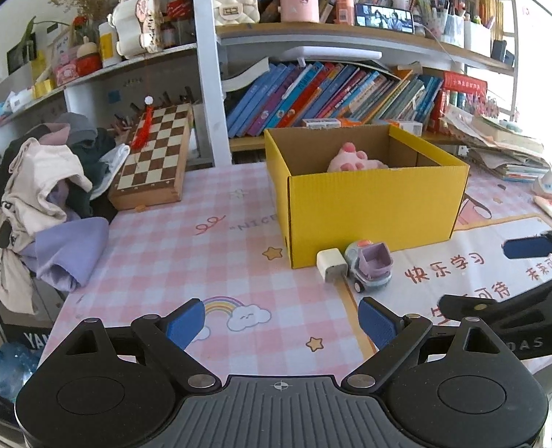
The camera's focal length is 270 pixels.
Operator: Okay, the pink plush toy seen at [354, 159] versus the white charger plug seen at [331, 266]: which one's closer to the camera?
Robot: The white charger plug
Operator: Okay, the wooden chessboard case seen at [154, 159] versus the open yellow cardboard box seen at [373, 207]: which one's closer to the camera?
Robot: The open yellow cardboard box
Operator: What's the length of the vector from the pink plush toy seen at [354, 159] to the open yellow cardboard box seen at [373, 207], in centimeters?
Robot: 16.5 centimeters
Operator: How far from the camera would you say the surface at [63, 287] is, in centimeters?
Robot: 29.3 centimeters
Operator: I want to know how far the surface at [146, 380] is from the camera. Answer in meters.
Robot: 0.055 meters
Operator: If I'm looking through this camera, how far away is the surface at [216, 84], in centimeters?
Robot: 52.4 centimeters
